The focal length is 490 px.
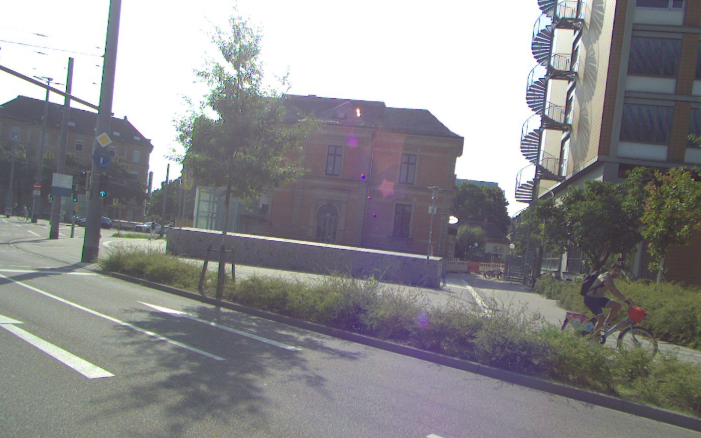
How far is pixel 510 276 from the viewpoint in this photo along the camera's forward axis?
3518cm

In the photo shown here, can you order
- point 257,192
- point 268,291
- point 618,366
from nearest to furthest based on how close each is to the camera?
point 618,366
point 268,291
point 257,192

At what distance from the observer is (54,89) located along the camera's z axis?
17.5 metres

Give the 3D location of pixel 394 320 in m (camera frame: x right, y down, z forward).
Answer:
(0.82, 1.80, 8.88)

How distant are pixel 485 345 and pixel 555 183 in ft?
111

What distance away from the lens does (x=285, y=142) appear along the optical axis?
13.3 meters

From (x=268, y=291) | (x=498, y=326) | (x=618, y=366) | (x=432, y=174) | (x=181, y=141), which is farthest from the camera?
(x=432, y=174)

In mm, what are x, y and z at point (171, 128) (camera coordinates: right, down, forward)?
(-4382, -2113, 12679)

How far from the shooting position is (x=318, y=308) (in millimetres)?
9730

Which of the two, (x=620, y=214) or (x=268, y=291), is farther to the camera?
(x=620, y=214)

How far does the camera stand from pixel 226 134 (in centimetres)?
1233

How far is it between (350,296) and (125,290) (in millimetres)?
5786

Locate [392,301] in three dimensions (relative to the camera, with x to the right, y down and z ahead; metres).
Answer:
(0.86, 1.63, 9.94)

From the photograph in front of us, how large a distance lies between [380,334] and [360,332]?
0.43 metres

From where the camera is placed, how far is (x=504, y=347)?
7.23 meters

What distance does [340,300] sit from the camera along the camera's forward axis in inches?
380

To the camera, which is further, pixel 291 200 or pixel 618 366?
pixel 291 200

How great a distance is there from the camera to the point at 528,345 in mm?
7139

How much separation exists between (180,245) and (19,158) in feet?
220

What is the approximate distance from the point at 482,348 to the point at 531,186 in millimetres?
30527

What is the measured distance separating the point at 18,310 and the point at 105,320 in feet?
4.29

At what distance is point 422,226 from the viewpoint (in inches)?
1594

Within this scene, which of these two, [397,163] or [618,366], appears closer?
[618,366]
